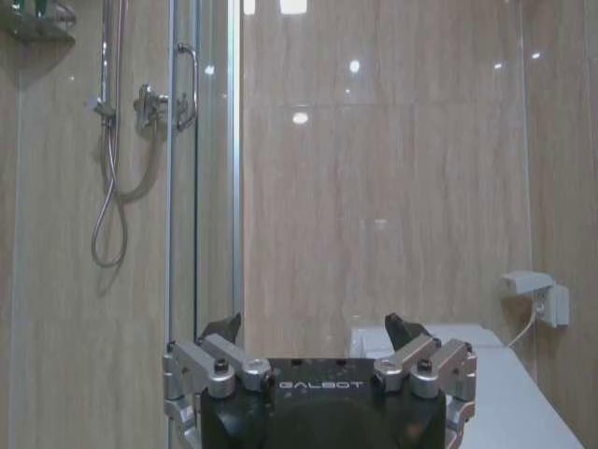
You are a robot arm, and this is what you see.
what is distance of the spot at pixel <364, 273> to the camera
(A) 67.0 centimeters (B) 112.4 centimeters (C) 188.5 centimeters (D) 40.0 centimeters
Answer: (B)
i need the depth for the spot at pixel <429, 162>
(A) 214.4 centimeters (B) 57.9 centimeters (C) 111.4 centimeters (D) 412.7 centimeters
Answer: (C)
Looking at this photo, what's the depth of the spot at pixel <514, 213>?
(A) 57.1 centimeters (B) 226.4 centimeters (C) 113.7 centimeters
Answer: (C)
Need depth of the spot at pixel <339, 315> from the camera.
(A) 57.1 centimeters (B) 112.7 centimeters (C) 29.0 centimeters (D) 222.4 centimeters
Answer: (B)
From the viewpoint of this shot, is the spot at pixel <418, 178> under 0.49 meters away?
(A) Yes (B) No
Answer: (B)
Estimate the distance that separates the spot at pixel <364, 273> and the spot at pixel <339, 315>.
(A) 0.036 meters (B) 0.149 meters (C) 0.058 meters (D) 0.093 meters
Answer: (B)
